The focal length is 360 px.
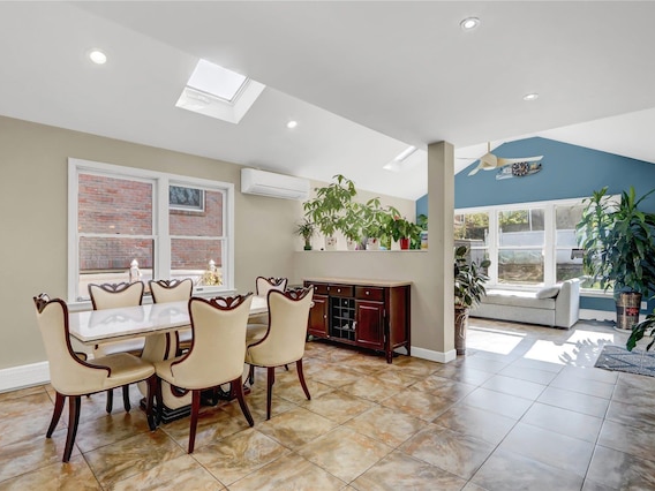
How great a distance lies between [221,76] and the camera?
4.20m

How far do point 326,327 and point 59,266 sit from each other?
10.2 ft

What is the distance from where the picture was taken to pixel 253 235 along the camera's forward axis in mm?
5505

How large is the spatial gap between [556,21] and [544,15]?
10 centimetres

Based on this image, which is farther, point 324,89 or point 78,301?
point 78,301

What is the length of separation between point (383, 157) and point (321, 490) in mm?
5573

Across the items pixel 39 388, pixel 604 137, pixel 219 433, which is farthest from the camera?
pixel 604 137

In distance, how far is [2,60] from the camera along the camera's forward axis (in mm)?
3043

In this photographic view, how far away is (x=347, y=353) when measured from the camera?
4.55m

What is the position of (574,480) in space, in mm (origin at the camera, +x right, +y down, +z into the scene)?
(1369, 1297, 1951)

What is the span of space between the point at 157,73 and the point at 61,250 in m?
2.10

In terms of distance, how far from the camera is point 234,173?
5280 millimetres

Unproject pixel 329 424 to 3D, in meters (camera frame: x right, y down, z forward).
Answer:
(0.02, 1.33, 2.66)

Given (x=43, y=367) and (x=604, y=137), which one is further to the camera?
(x=604, y=137)

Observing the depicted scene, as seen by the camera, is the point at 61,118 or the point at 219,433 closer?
the point at 219,433

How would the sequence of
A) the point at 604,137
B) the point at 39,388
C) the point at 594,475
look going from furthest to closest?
1. the point at 604,137
2. the point at 39,388
3. the point at 594,475

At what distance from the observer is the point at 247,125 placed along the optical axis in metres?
4.58

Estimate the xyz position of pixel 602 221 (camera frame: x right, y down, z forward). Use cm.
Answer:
(460, -39, 588)

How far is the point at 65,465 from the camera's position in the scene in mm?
2215

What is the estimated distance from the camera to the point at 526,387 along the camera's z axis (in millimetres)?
3297

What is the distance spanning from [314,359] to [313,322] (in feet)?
2.56

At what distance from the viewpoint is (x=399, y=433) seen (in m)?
2.50

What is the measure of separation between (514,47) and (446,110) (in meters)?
1.04
